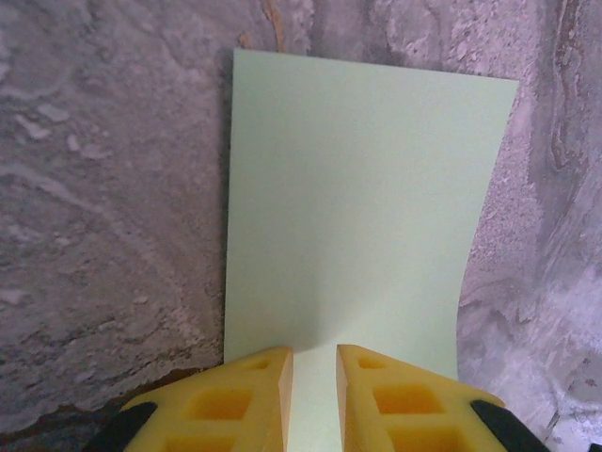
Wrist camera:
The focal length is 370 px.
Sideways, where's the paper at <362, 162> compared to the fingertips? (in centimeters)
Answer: The TCP must translate sideways to align with the paper at <362, 162>, by 1.1 cm to the right.
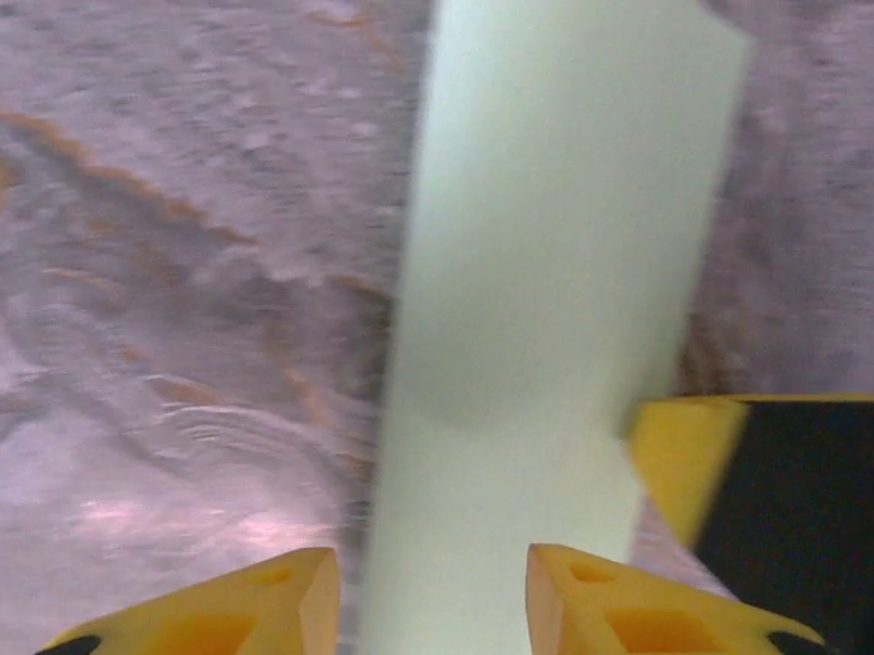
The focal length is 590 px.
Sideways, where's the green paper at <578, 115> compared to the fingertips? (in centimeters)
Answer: The TCP must translate sideways to align with the green paper at <578, 115>, by 3.5 cm to the right.
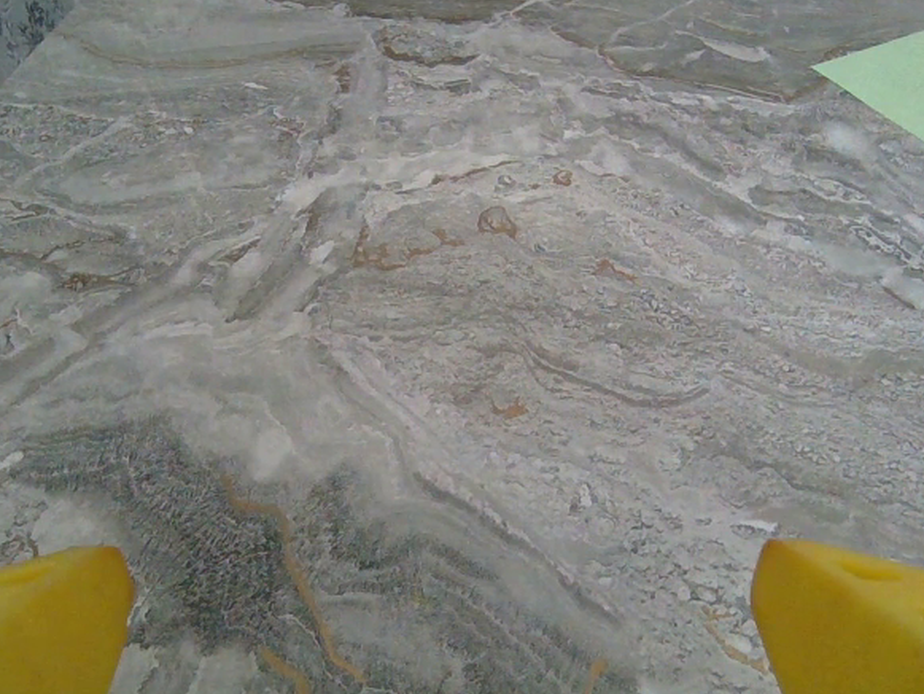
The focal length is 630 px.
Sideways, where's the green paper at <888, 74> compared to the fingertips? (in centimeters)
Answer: The TCP must translate sideways to align with the green paper at <888, 74>, by 19.0 cm to the right.
